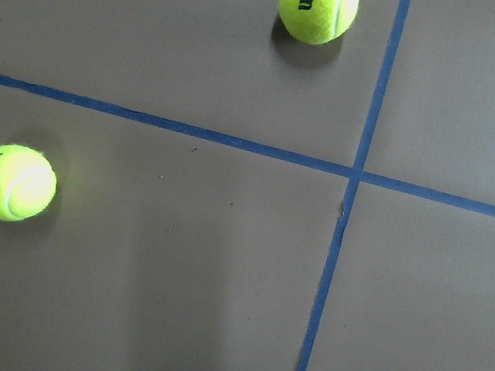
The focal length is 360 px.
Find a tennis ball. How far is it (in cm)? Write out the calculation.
Location: (28, 181)
Edge pixels: (28, 148), (28, 216)
Apparent span = 216 - 148 = 68 px
Real span ≈ 6.1 cm
Distance = focal length · real span / apparent span = 360 · 6.1 / 68 = 32.3 cm
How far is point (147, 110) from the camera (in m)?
0.352
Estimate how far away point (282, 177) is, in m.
0.349
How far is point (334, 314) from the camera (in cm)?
35.1
